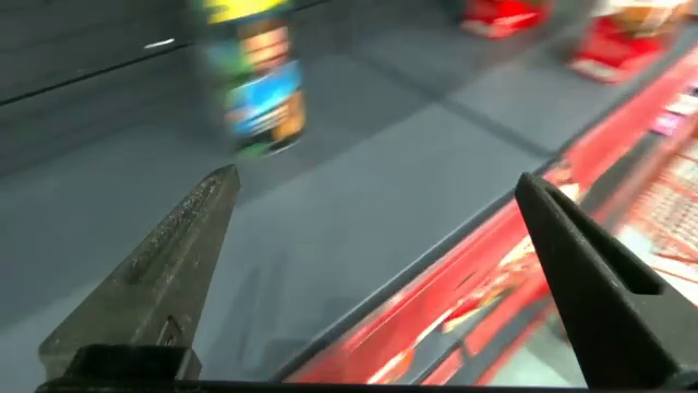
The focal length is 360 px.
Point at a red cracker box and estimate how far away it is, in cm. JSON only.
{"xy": [495, 18], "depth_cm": 47.2}
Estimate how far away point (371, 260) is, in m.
0.255
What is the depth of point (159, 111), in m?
0.381
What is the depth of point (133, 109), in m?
0.379
